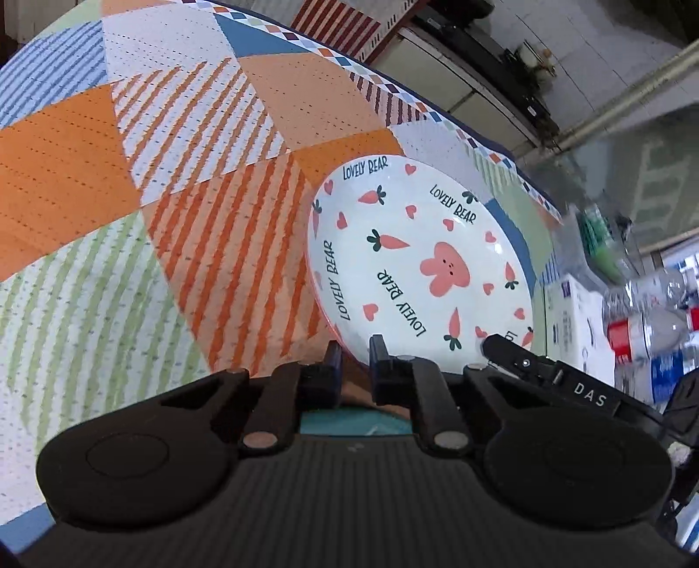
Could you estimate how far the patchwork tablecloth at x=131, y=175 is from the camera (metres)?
Somewhere near 0.166 metres.
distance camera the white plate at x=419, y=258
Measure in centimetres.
24.1 centimetres, roughly.
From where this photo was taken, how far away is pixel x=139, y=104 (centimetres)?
It's about 17.9 centimetres away.
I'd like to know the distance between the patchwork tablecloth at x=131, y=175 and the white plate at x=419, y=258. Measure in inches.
I'd say 8.3 inches.
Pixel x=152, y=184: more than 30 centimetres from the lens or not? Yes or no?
No
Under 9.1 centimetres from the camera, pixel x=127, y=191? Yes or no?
No
